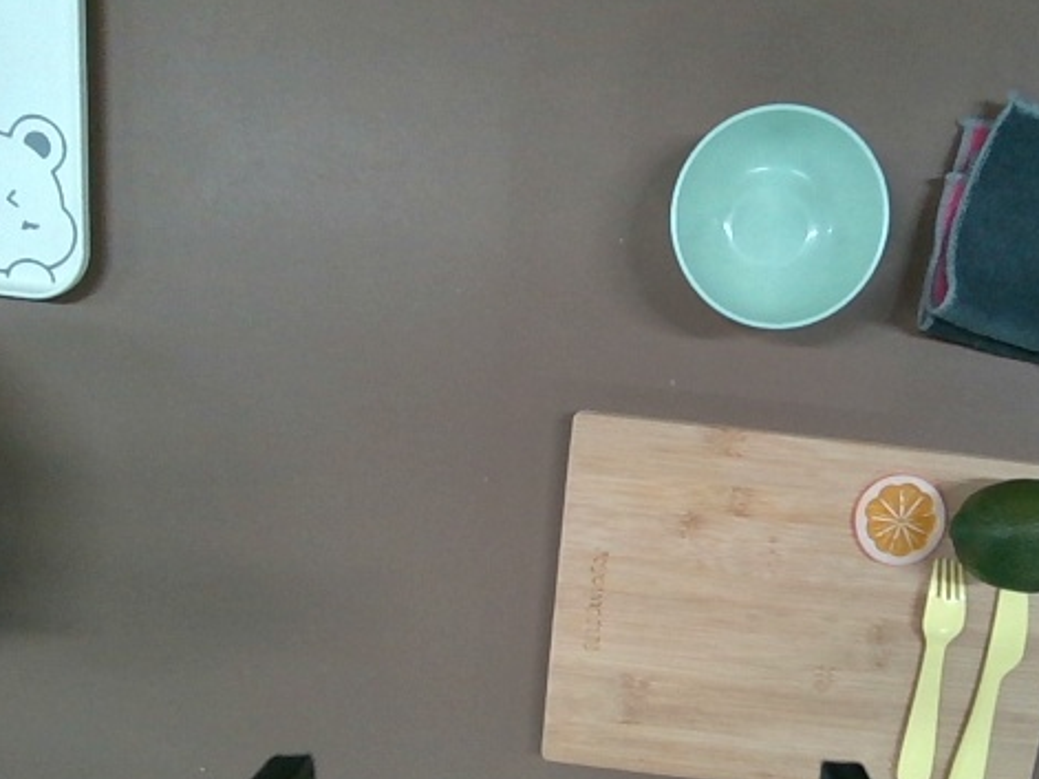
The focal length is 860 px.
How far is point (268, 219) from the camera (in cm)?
53.4
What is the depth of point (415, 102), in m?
0.518
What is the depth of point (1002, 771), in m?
0.567
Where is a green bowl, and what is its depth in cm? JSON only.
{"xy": [782, 215], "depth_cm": 50.6}
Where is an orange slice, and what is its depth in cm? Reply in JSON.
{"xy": [898, 517], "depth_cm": 53.2}
